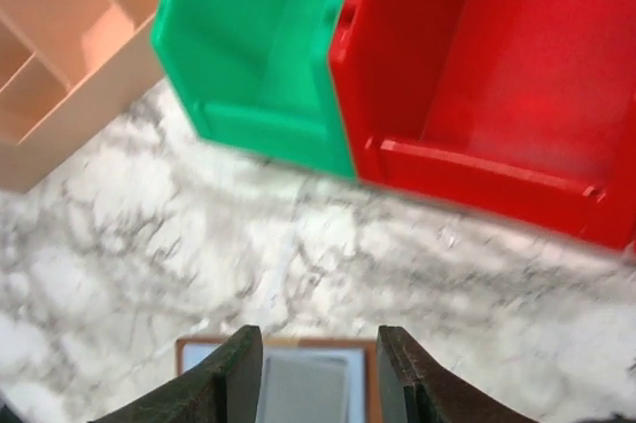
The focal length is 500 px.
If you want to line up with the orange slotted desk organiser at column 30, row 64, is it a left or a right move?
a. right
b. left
b.
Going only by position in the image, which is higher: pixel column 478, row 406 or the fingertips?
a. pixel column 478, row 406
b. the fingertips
b.
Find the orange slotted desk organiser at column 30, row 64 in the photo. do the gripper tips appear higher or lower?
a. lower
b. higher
a.
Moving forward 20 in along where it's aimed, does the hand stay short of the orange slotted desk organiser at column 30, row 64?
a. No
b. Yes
a.
